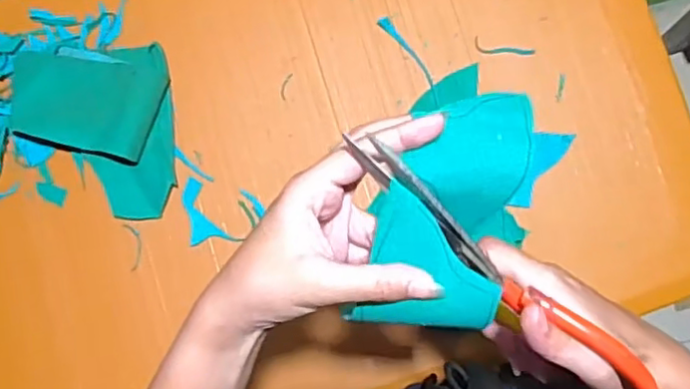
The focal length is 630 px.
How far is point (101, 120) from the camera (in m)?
0.583
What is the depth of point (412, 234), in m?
0.298
